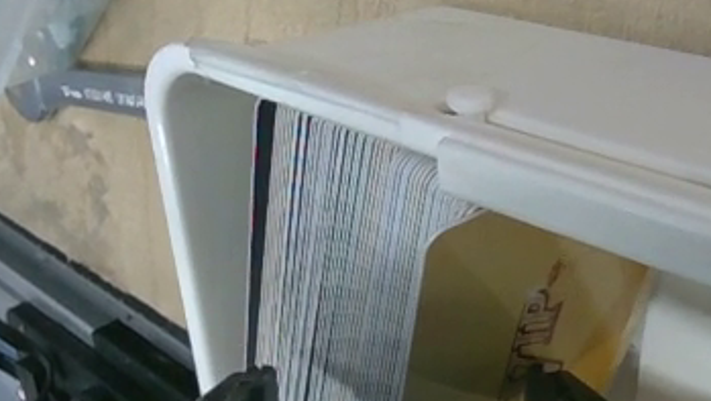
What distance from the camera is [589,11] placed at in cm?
15.8

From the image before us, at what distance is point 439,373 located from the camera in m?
0.130

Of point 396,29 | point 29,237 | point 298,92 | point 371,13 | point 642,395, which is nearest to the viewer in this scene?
point 298,92

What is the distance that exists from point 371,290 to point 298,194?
1.8 cm

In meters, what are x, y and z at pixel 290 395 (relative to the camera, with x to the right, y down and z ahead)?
(-0.011, 0.033, 0.152)

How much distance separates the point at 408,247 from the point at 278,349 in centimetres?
4.2

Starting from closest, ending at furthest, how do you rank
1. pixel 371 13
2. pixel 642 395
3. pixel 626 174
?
pixel 626 174
pixel 642 395
pixel 371 13

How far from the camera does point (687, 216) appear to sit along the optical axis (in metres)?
0.086

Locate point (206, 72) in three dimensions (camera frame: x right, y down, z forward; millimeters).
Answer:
(-22, -19, 135)

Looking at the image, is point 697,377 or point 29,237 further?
point 29,237

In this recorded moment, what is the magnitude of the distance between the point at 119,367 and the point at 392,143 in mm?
278

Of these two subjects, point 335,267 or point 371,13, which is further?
point 371,13

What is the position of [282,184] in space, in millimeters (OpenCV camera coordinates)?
(-11, -2, 132)

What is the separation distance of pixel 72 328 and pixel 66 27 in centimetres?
16.0

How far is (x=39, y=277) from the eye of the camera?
0.402 meters

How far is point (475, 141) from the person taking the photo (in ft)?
0.330

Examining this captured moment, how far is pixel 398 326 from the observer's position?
0.405ft

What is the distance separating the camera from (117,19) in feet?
0.909

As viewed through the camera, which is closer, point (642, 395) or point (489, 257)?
point (489, 257)

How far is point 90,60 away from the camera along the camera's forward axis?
0.297m

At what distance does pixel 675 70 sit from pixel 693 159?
1.66 inches

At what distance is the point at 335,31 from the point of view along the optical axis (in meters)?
0.146

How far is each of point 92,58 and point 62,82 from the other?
0.060 feet
